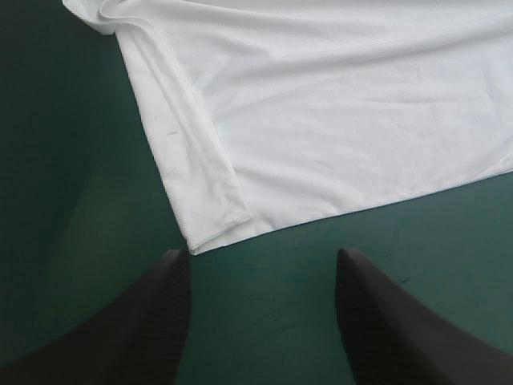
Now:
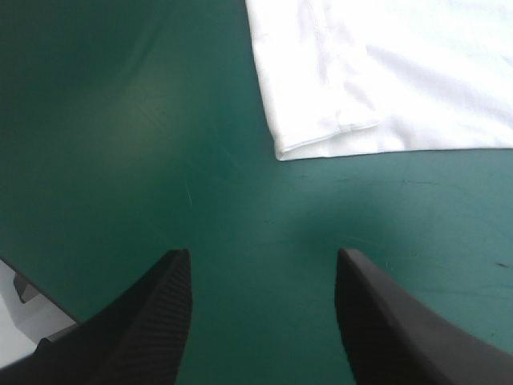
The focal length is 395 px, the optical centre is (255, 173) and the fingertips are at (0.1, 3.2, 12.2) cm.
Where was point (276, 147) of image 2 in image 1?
[188, 246]
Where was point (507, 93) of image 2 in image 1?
[324, 182]
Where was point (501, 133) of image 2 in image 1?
[326, 208]
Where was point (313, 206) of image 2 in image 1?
[222, 282]
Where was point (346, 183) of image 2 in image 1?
[241, 260]
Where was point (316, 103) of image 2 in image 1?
[209, 211]
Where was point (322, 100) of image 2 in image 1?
[213, 209]
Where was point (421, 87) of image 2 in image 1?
[273, 188]
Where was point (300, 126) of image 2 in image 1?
[202, 229]
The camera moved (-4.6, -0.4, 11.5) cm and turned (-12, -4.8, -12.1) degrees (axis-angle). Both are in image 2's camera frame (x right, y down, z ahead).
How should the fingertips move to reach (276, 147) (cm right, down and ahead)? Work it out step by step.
In image 1: (188, 246)
Lens distortion: small
Without the rotation = (188, 246) rotated by (12, 4.8, 12.1) degrees = (217, 151)
Shift in x = 217 - 276 = -59 px
Pixels from centre = 217 - 255 = -38 px
Depth = (focal length * move right - pixels from centre * move ahead) / shift = (395 * (-4.6) - (-38) * 11.5) / (-59) = (-1817 - (-437)) / (-59) = -1380 / (-59) = 23.4 cm
Right of the camera = (x - centre x) * depth / focal length = (276 - 255) * 23.4 / 395 = 1.2 cm
Down from the camera = (y - centre y) * depth / focal length = (147 - 173) * 23.4 / 395 = -1.5 cm
Offset = (right, down, depth) - fingertips = (1.2, -1.5, 23.4) - (0.1, 3.2, 12.2) = (1.1, -4.7, 11.2) cm
Between the fingers? no
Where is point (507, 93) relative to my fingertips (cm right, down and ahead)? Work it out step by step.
In image 1: (324, 182)
Lens distortion: small
Without the rotation = (324, 182) rotated by (12, 4.8, 12.1) degrees = (365, 117)
Shift in x = 365 - 507 = -142 px
Pixels from centre = 365 - 255 = 110 px
Depth = (focal length * move right - pixels from centre * move ahead) / shift = (395 * (-4.6) - 110 * 11.5) / (-142) = (-1817 - 1265) / (-142) = -3082 / (-142) = 21.7 cm
Right of the camera = (x - centre x) * depth / focal length = (507 - 255) * 21.7 / 395 = 13.8 cm
Down from the camera = (y - centre y) * depth / focal length = (93 - 173) * 21.7 / 395 = -4.4 cm
Offset = (right, down, depth) - fingertips = (13.8, -4.4, 21.7) - (0.1, 3.2, 12.2) = (13.7, -7.6, 9.5) cm
Between the fingers? no
